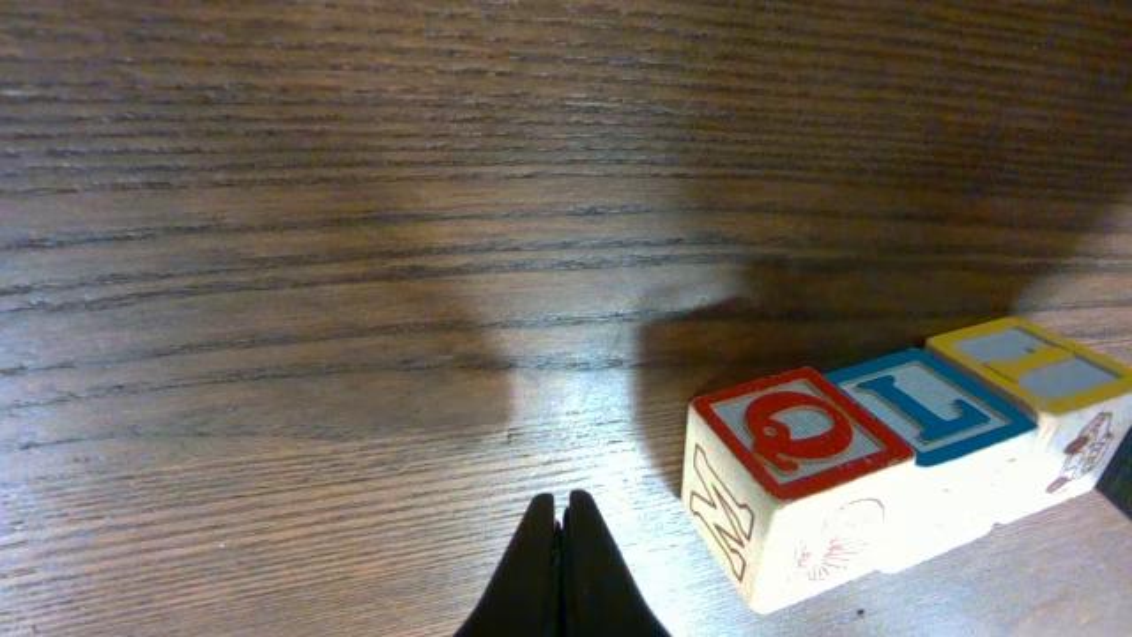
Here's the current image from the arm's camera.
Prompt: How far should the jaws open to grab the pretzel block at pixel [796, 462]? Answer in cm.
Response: 4.2 cm.

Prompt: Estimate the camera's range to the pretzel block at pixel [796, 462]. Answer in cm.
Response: 10.0 cm.

